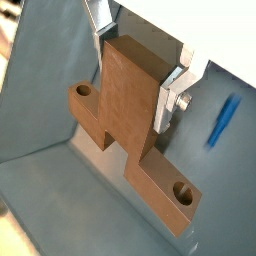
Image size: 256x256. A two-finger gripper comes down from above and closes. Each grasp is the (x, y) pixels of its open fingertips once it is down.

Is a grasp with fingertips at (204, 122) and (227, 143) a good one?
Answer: Yes

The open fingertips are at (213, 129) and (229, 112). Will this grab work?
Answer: No

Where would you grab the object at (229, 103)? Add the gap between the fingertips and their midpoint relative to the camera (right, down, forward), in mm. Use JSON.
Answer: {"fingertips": [[213, 114], [230, 128]], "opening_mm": 44, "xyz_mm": [224, -12, 359]}

